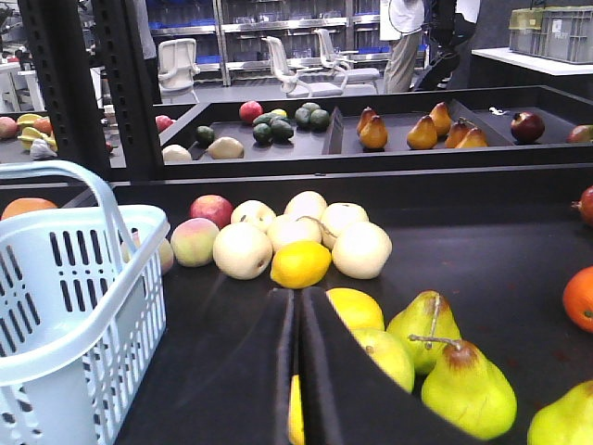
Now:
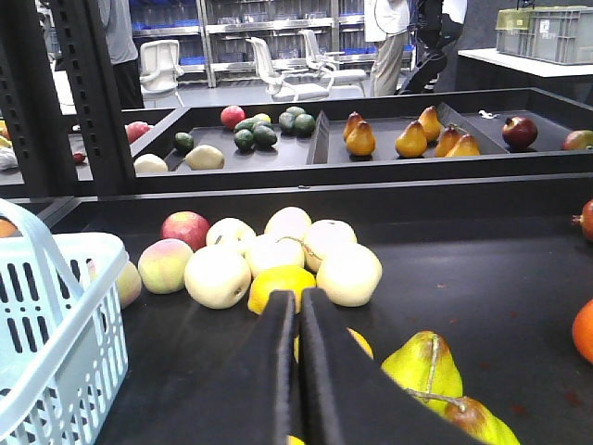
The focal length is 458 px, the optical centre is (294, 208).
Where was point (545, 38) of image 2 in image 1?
[557, 37]
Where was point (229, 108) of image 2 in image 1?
[247, 104]
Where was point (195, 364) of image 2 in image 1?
[224, 324]
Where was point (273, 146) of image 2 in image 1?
[290, 140]
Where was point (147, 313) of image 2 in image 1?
[179, 283]
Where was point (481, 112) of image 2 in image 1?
[491, 109]
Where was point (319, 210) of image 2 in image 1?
[334, 195]
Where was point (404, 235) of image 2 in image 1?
[413, 220]
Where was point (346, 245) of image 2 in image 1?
[359, 224]
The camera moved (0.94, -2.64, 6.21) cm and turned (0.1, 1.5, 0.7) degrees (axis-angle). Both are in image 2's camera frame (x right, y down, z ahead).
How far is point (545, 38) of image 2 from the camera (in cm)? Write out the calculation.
Match in image 1: (557, 37)
Lens distortion: small
Corrected for the turn = (557, 37) rotated by (-0.1, -1.5, -0.7) degrees = (539, 37)
Disparity in x = 539 - 545 = -6 px, too small to triangulate
Depth ≈ 208.4 cm
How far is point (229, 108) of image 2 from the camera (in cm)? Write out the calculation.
Match in image 1: (247, 104)
Lens distortion: small
Corrected for the turn = (247, 104) rotated by (-0.1, -1.5, -0.7) degrees = (234, 105)
Disparity in x = 234 - 229 = 5 px, too small to triangulate
Depth ≈ 152.1 cm
